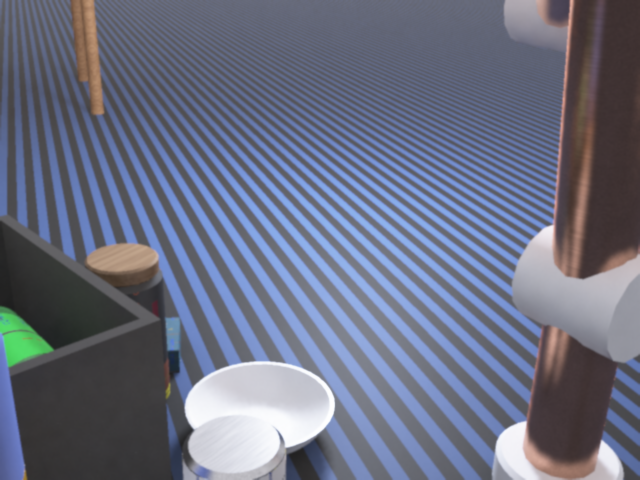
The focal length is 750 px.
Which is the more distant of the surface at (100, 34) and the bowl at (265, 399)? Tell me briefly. The surface at (100, 34) sits farther back.
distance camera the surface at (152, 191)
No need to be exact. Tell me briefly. That's 1258 millimeters.
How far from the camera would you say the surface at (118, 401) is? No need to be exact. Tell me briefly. About 522 millimeters.
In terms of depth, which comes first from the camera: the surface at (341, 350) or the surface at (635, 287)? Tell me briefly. The surface at (635, 287) sits closer.
